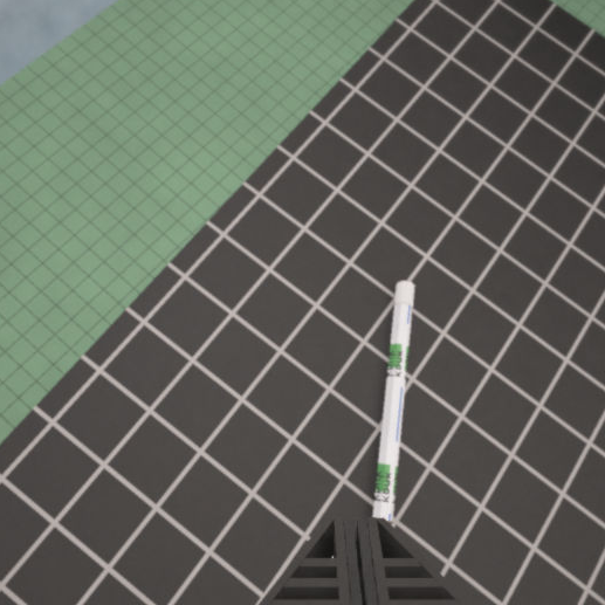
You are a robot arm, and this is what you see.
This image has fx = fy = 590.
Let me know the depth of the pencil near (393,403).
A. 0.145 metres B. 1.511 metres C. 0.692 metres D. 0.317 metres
D
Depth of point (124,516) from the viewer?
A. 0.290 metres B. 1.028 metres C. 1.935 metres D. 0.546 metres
A
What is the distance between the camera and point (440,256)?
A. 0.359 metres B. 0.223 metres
A
